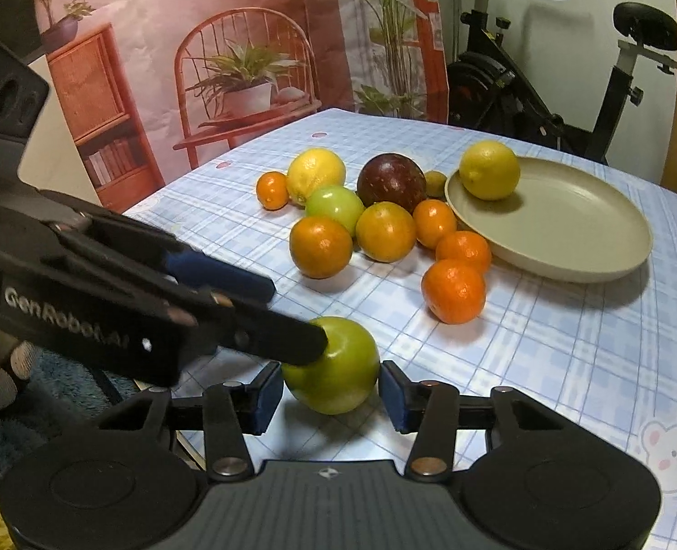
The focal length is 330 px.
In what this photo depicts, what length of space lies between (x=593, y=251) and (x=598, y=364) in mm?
111

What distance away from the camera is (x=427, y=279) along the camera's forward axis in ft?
0.64

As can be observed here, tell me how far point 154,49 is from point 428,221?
880 mm

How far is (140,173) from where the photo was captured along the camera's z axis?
32.29 inches

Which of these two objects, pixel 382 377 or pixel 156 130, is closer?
pixel 382 377

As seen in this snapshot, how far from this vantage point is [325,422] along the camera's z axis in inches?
6.23

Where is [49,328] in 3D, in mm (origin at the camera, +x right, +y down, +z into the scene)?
(-78, 14, 67)

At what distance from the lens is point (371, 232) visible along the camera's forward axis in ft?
0.76

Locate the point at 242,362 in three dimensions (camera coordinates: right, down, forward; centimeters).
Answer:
(-5.9, 5.3, 19.9)

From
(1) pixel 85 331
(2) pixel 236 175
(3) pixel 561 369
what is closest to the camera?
(1) pixel 85 331

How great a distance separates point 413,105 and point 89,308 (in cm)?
118.6

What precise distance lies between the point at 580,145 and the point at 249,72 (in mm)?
981

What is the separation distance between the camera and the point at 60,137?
64.3 centimetres

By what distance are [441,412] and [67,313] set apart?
0.335ft

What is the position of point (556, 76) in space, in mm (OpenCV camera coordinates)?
(827, -748, 922)

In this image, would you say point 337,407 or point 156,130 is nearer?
point 337,407

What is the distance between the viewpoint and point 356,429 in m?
0.15

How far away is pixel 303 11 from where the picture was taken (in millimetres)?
753

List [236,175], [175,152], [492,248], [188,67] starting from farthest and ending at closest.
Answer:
[175,152] → [188,67] → [236,175] → [492,248]

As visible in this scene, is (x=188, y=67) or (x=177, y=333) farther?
(x=188, y=67)

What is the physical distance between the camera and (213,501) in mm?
45

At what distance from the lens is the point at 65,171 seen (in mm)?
698

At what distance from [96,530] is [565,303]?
251 mm
